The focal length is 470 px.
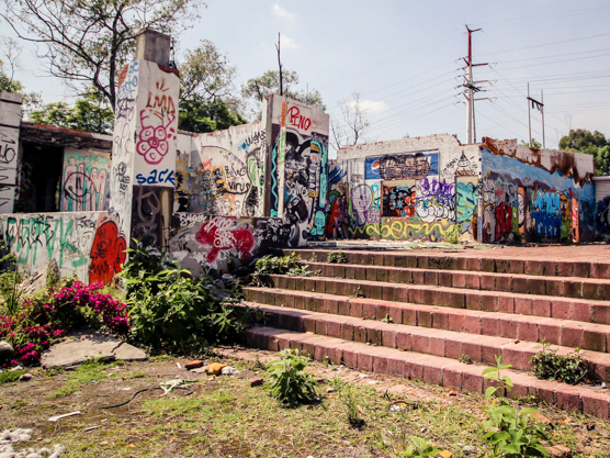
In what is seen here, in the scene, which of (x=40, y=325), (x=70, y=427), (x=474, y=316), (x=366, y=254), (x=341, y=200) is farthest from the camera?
(x=341, y=200)

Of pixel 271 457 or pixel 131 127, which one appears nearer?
pixel 271 457

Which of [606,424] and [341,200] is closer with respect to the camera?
[606,424]

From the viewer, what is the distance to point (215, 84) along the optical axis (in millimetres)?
27008

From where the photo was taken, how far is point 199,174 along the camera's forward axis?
13.8 metres

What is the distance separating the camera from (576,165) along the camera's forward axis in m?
19.4

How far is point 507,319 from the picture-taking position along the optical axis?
4.96 metres

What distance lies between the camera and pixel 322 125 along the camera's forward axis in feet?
35.7

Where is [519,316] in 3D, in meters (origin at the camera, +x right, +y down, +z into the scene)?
(2.42, 0.98, 5.13)

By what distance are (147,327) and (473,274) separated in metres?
4.09

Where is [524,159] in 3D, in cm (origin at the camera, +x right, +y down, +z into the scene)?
(780, -243, 1560)

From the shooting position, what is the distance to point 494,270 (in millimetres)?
6192

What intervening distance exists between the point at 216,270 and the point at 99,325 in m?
1.87

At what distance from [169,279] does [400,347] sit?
3.14m

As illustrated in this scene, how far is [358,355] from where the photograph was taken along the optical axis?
5.22m

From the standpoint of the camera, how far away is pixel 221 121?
2486cm

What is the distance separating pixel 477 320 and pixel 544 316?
75cm

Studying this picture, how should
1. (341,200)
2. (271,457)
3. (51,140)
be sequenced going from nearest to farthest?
1. (271,457)
2. (51,140)
3. (341,200)

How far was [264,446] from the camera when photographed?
353 centimetres

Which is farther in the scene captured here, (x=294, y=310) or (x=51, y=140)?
(x=51, y=140)

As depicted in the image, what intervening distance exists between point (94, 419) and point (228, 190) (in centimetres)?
909

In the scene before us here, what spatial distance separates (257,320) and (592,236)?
762 inches

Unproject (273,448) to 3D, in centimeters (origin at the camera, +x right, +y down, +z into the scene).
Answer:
(-18, 150, 349)
